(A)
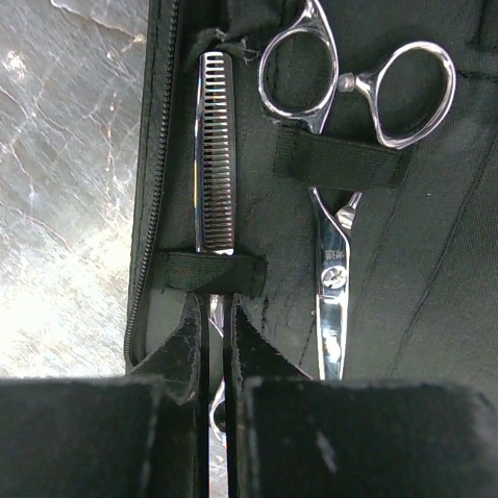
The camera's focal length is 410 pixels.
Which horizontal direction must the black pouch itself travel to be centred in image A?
left
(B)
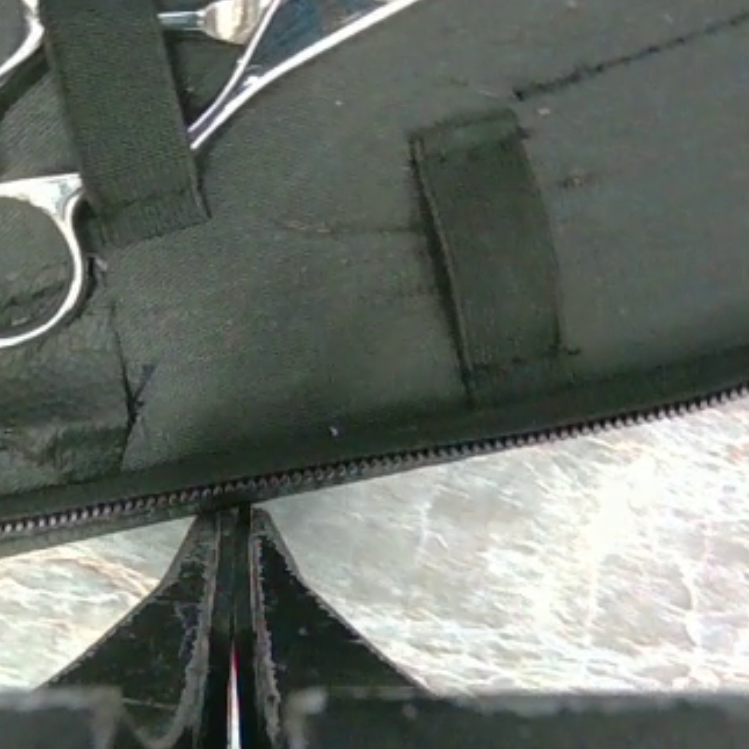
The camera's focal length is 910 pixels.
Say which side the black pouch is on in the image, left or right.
right
